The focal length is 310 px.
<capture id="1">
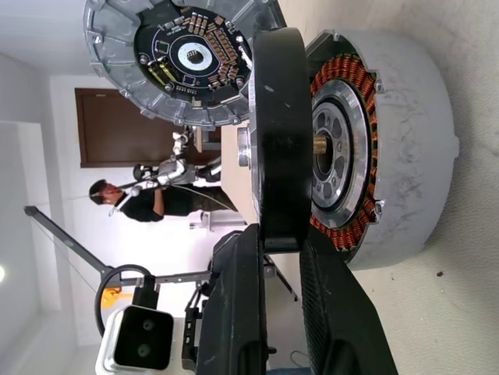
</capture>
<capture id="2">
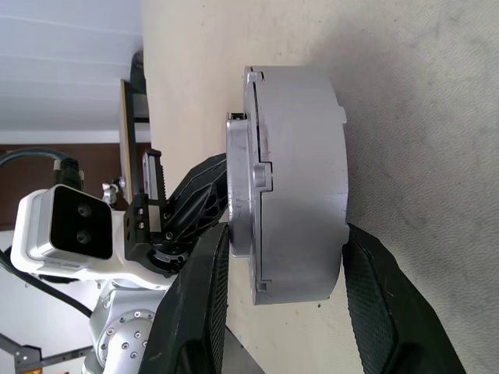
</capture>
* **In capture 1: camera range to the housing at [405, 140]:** 9 cm
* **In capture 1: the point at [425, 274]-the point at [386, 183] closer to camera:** The point at [386, 183]
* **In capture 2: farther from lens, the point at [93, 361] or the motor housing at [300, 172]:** The point at [93, 361]
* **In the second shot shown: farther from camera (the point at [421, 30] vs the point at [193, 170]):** The point at [193, 170]
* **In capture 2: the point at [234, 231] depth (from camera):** 9 cm
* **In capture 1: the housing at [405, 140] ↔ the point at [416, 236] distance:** 3 cm
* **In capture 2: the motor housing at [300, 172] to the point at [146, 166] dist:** 15 cm
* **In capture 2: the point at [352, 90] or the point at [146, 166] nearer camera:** The point at [352, 90]
